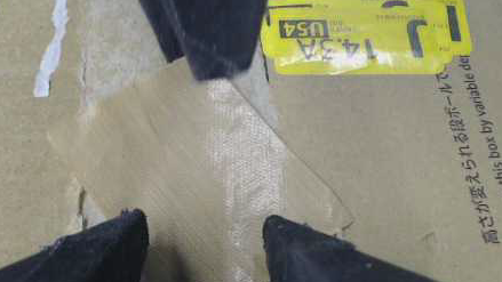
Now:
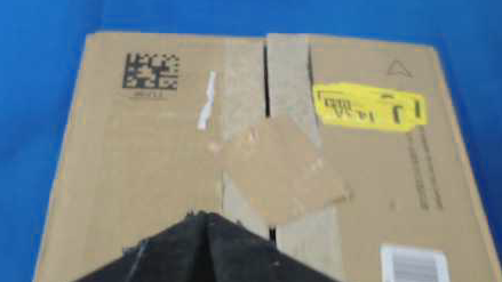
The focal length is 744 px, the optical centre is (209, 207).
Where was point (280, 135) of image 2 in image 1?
[197, 100]
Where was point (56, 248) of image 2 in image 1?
out of view
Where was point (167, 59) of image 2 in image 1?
out of view
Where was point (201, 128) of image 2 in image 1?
[40, 95]
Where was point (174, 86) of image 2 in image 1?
out of view
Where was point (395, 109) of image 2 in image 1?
[411, 28]
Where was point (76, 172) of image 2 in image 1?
out of view
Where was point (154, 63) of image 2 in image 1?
out of view
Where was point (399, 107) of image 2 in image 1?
[419, 24]
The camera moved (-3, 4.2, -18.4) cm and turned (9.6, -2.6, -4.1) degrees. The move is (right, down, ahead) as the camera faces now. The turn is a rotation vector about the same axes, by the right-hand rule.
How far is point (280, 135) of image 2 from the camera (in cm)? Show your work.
In image 1: (197, 100)
Lens distortion: small
Without the rotation = (197, 100) rotated by (-9.6, 2.6, 4.1) degrees = (234, 226)
Shift in y = 226 - 135 = 91 px
Pixels from centre = 226 - 207 = 19 px
Depth = (focal length * move down - pixels from centre * move ahead) / shift = (744 * 4.2 - 19 * (-18.4)) / 91 = (3124.8 - (-349.6)) / 91 = 3474.4 / 91 = 38.2 cm
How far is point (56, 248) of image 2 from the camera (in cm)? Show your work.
In image 1: out of view, so can't triangulate
Depth ~ 32.9 cm
